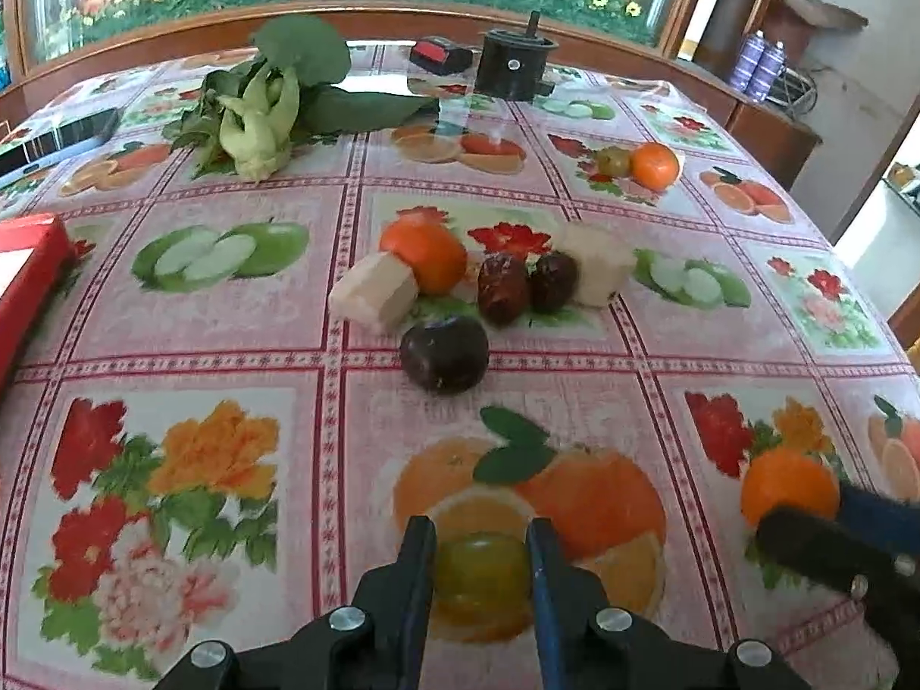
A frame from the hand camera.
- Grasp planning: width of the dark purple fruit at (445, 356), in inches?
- It's about 1.2 in across.
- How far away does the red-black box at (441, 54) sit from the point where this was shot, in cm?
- Somewhere near 34.9 cm.
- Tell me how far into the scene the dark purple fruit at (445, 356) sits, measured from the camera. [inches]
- Maybe 5.7 in.
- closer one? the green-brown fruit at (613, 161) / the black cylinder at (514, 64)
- The green-brown fruit.
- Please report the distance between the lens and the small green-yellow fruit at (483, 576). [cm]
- Somewhere near 11.3 cm.
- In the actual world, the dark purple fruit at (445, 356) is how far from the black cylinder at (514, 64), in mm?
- About 333 mm apart.
